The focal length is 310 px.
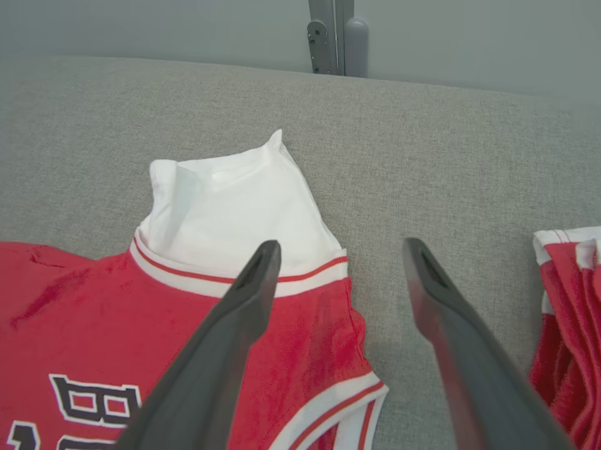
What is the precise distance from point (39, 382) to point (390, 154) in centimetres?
29.9

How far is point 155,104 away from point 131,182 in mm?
91

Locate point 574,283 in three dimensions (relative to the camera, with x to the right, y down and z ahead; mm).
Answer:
(151, 33, 154)

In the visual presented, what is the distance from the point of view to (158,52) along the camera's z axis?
0.675m

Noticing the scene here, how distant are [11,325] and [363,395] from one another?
0.822ft

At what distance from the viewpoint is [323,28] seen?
1.730 ft

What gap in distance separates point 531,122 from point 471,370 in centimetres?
28.6

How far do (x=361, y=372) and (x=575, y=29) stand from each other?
56.4cm

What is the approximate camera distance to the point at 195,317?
0.688 ft

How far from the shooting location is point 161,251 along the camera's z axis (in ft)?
0.733

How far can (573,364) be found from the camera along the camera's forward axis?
0.465 ft

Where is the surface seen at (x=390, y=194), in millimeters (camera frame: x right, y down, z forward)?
(69, -24, 233)

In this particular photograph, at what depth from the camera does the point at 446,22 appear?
456mm

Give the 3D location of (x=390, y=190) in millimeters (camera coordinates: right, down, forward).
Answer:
(70, -27, 233)

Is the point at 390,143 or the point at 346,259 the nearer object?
the point at 346,259

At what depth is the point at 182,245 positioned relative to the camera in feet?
0.743

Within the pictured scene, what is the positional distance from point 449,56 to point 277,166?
0.454 metres

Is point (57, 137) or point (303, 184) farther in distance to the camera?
point (57, 137)

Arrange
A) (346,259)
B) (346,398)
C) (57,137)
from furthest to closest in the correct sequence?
(57,137) > (346,259) > (346,398)

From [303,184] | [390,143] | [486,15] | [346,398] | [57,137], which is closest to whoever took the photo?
[346,398]

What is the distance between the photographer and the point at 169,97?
30.7 centimetres

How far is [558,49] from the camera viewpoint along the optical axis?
0.430m
